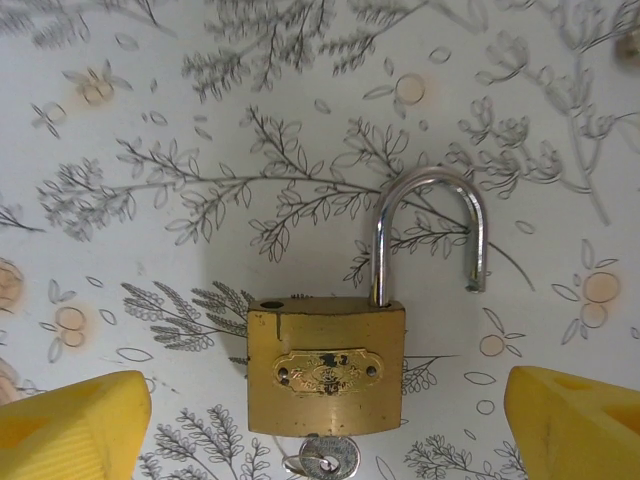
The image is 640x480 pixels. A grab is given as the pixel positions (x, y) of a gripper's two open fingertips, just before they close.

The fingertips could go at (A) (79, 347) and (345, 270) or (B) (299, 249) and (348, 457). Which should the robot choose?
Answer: B

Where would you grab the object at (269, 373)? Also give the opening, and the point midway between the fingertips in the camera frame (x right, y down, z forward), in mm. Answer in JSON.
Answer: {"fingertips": [[216, 341], [428, 339]], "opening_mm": 68, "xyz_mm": [0, 32, 125]}

